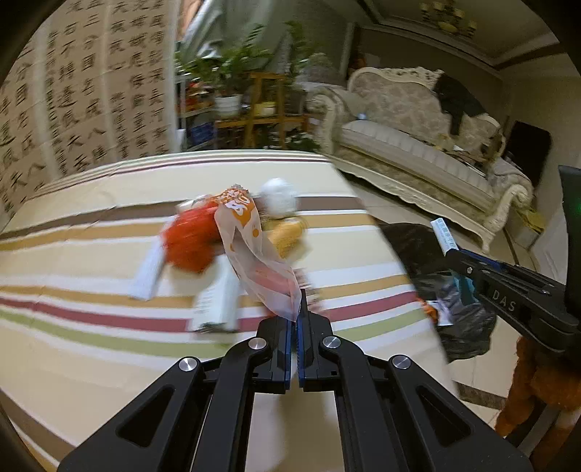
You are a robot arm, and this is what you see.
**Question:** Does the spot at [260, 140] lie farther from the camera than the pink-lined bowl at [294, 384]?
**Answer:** not in this picture

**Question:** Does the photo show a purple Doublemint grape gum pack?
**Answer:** no

**Question:** Please report the distance between the lens and the spot at [273, 220].
**Answer:** 24.5 centimeters

**Question:** The orange-print wrapper at [254, 254]: more than 5 centimeters from the lens or not?
**Answer:** yes

**Question:** What is the true 3D distance from the spot at [113, 240] to the spot at [406, 105]?
**Answer:** 220.7 centimeters

